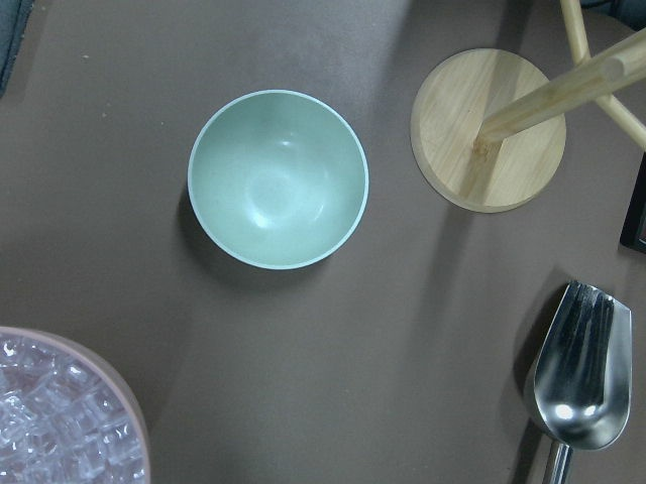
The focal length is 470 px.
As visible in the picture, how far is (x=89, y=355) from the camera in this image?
0.299 meters

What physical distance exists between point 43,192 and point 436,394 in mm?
373

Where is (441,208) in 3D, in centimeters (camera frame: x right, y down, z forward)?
(10.7, -2.9, 42.5)

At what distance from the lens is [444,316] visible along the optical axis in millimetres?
422

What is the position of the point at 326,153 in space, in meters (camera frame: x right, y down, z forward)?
(0.002, -0.071, 0.382)

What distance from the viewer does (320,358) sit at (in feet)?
1.325

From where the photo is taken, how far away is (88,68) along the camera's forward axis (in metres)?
0.380

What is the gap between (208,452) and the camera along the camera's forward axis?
1.271ft

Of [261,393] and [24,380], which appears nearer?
[24,380]

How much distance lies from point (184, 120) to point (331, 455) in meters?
0.312

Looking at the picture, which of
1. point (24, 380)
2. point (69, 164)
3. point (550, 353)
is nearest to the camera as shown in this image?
point (24, 380)

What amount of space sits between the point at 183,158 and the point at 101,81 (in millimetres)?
90

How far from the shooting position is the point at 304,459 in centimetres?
39.9

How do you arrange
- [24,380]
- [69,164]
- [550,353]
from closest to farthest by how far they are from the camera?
[24,380]
[69,164]
[550,353]

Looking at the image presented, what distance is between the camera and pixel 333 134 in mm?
367

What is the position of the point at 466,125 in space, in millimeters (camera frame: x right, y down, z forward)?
(128, -103, 419)

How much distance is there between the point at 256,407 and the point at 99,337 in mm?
141

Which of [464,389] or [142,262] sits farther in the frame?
[464,389]

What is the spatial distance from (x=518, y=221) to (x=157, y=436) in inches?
14.49

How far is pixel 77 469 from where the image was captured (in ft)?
1.035

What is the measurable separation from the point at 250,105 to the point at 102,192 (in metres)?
0.143

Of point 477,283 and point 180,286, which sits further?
point 477,283

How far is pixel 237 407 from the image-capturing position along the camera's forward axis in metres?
0.392
